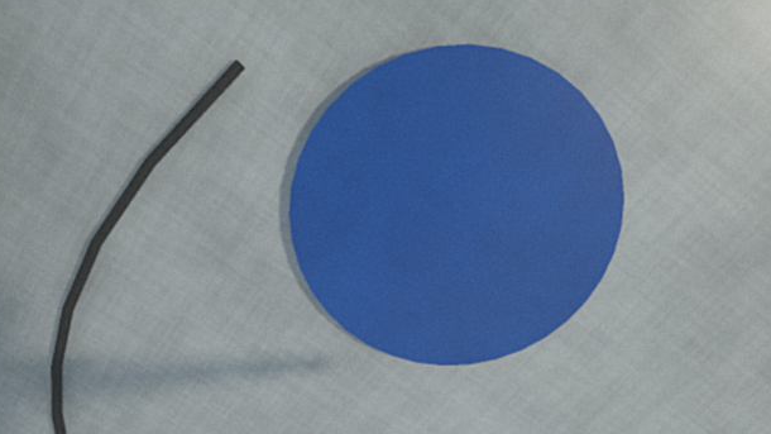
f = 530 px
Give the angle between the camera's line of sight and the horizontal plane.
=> Roughly 74°.
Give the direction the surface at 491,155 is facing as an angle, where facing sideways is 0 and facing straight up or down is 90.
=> Roughly 90°.
